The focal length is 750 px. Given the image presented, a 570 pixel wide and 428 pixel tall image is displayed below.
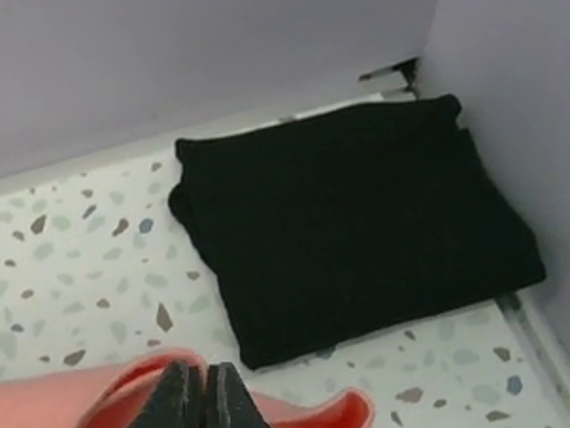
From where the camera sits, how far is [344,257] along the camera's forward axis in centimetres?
61.3

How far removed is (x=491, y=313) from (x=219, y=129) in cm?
30.0

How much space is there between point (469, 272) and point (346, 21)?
25.7 cm

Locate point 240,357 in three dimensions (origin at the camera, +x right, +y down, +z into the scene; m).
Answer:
(-0.035, 0.114, 0.581)

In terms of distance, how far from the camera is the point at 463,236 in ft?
2.048

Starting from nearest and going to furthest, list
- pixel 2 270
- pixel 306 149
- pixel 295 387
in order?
pixel 295 387 < pixel 2 270 < pixel 306 149

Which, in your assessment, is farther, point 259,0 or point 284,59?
point 284,59

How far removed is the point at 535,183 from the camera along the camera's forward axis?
2.059 feet

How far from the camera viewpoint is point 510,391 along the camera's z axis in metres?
0.577

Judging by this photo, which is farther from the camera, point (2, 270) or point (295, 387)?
point (2, 270)

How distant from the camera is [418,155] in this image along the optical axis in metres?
0.673

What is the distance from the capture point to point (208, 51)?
0.667m

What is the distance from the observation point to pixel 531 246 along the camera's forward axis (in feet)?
2.026

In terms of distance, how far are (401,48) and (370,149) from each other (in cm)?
14.2

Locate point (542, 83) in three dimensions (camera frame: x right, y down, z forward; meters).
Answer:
(0.193, -0.097, 0.594)

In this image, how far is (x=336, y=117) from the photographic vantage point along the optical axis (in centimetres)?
68.7

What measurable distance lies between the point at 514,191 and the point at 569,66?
130 mm

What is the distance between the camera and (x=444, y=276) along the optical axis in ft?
1.986

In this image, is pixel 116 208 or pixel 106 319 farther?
pixel 116 208

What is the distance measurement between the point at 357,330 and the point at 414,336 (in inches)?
1.94

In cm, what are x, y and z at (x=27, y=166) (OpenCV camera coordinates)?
(-23.9, -4.4, 67.7)

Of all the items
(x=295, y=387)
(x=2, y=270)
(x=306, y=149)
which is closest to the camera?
(x=295, y=387)

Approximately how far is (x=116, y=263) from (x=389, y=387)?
0.249m
